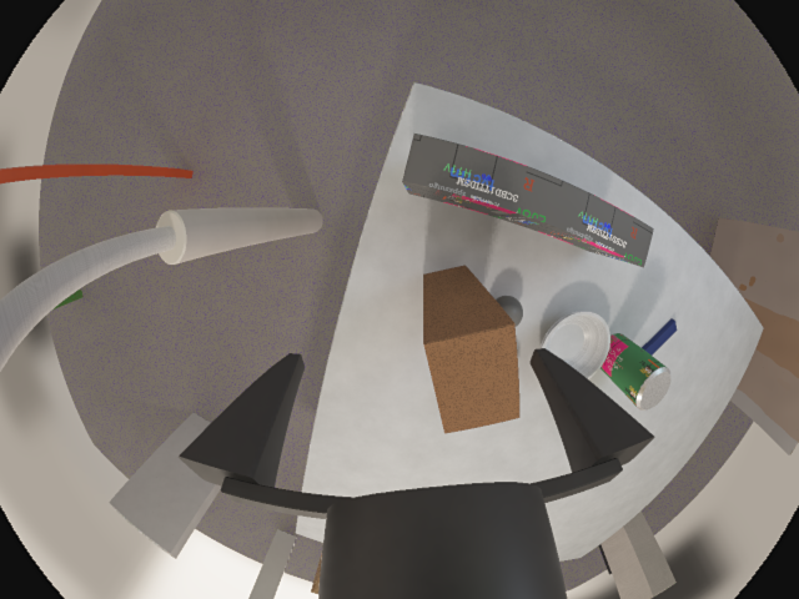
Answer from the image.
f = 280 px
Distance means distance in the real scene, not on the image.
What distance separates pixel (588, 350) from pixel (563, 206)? 10.1 in
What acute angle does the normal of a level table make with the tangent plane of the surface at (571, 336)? 90 deg
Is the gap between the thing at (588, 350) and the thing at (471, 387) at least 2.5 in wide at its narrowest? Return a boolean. true
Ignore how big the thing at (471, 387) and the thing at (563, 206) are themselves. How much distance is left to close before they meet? 2.6 in
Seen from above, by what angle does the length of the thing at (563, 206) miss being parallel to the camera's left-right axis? 13 deg
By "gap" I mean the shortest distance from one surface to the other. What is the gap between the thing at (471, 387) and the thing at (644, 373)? 8.4 in
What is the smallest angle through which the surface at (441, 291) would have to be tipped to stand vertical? 0 deg
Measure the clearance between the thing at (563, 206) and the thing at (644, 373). 5.5 in
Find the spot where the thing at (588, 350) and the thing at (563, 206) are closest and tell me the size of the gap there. 3.0 in
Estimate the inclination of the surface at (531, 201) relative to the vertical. 90 deg
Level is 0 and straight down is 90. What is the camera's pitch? 73 deg
